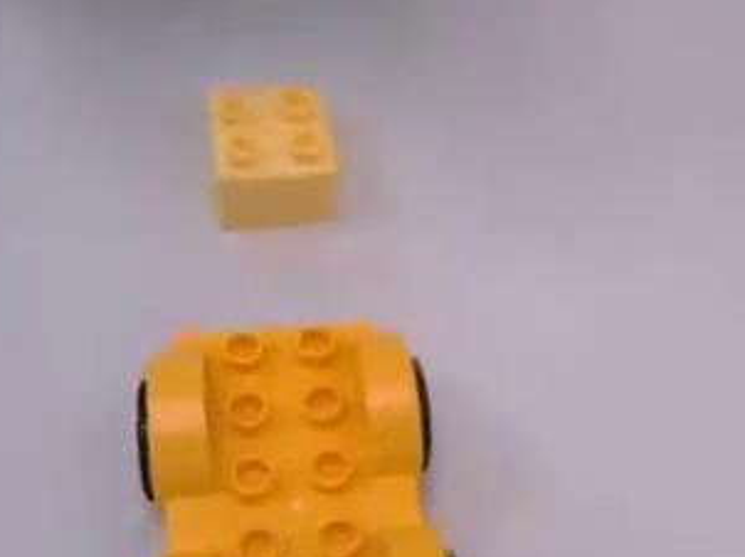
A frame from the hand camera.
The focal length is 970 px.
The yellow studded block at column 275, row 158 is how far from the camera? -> 25.5cm.
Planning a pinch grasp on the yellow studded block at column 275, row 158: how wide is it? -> 3.2cm.
